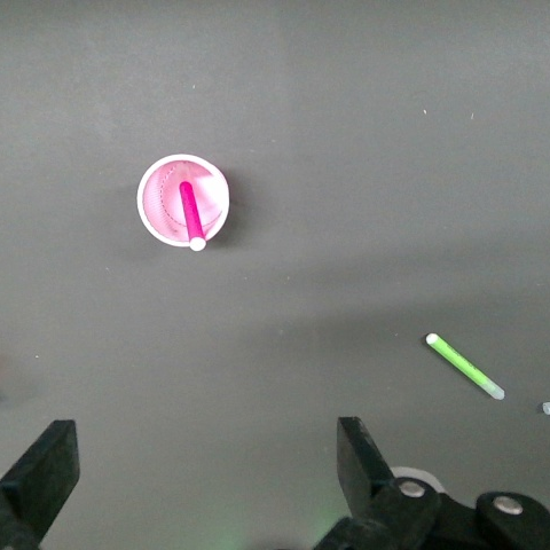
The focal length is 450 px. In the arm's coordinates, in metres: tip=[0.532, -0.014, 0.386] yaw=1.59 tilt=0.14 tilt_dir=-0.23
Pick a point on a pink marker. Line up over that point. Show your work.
Pink marker: at (196, 237)
Going straight down, the gripper lands at: (239, 260)
Offset right in the picture ≈ -0.037 m
Offset up in the picture ≈ 0.044 m
Picture right, in the arm's axes = (cos(yaw), sin(yaw)) = (cos(1.59), sin(1.59)) = (-0.019, 1.000)
Picture up, in the arm's axes = (-sin(yaw), cos(yaw)) = (-1.000, -0.019)
Move = offset right × picture right + offset up × picture up = -0.037 × (-0.019, 1.000) + 0.044 × (-1.000, -0.019) = (-0.043, -0.038) m
New position = tip + move = (0.532, -0.014) + (-0.043, -0.038) = (0.489, -0.052) m
Length of the move = √((-0.043)² + (-0.038)²) = 0.057 m
Lined up before moving (within 0.02 m)? 0.057 ≥ 0.02, so no
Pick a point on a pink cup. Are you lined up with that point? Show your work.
Pink cup: at (163, 203)
Going straight down, the gripper lands at: (239, 260)
Offset right in the picture ≈ -0.089 m
Offset up in the picture ≈ 0.072 m
Picture right, in the arm's axes = (cos(yaw), sin(yaw)) = (cos(1.59), sin(1.59)) = (-0.019, 1.000)
Picture up, in the arm's axes = (-sin(yaw), cos(yaw)) = (-1.000, -0.019)
Move = offset right × picture right + offset up × picture up = -0.089 × (-0.019, 1.000) + 0.072 × (-1.000, -0.019) = (-0.070, -0.090) m
New position = tip + move = (0.532, -0.014) + (-0.070, -0.090) = (0.462, -0.104) m
Length of the move = √((-0.070)² + (-0.090)²) = 0.114 m
Lined up (within 0.02 m)? 0.114 ≥ 0.02, so no
